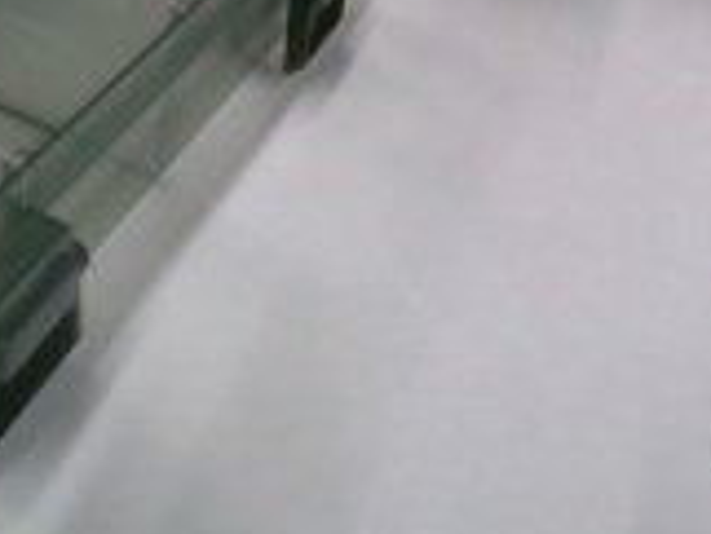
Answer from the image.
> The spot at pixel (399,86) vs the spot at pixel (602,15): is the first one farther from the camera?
No.
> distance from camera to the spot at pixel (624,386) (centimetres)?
Its depth is about 18.9 cm.
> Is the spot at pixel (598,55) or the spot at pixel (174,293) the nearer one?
The spot at pixel (174,293) is nearer.
